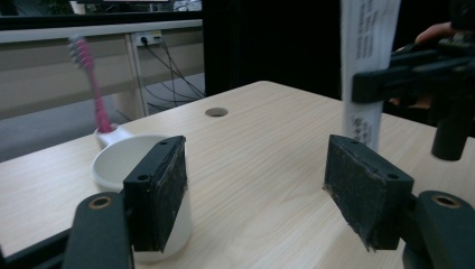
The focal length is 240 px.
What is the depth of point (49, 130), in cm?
181.4
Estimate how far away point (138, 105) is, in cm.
172.3
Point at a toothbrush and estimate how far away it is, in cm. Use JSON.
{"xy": [81, 56], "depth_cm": 20.2}
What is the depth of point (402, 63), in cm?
20.9
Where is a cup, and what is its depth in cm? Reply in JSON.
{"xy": [126, 147], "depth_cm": 22.7}
